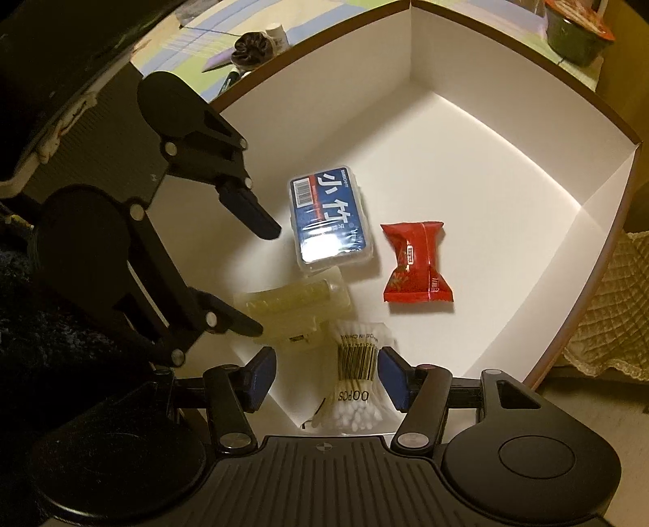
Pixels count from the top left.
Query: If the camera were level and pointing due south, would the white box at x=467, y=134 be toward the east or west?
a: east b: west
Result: b
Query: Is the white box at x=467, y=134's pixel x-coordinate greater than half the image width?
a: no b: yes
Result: b
